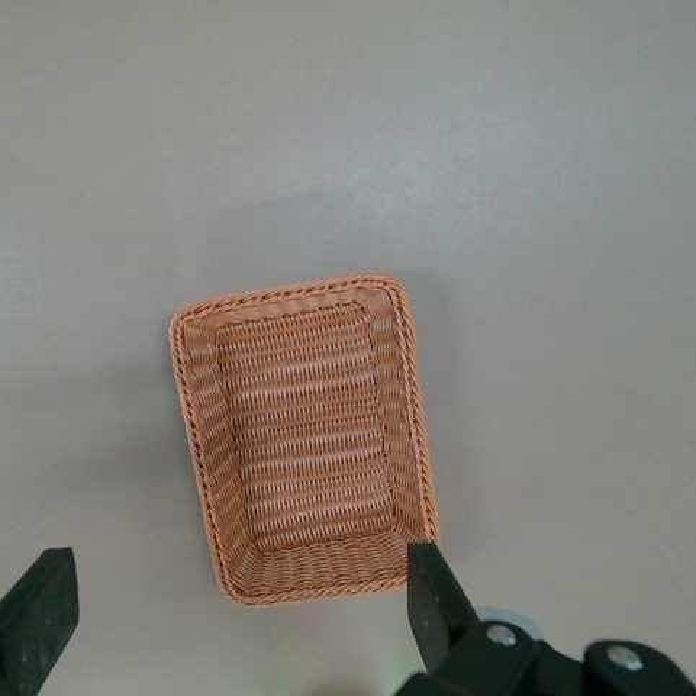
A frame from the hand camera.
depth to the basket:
631 millimetres
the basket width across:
244 millimetres
